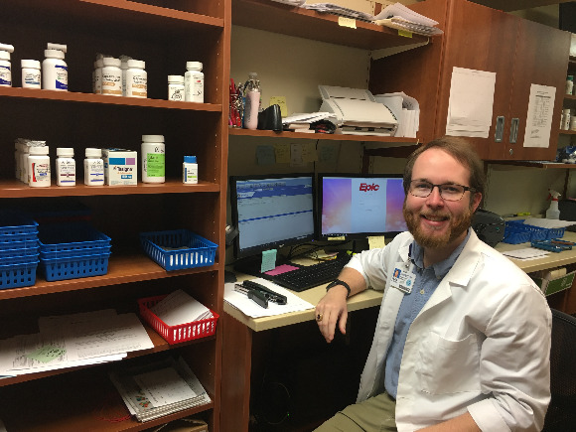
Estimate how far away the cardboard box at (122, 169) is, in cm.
137.3
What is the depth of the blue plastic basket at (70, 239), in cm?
150.6
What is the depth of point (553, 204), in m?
3.46
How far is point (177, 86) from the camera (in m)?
1.43
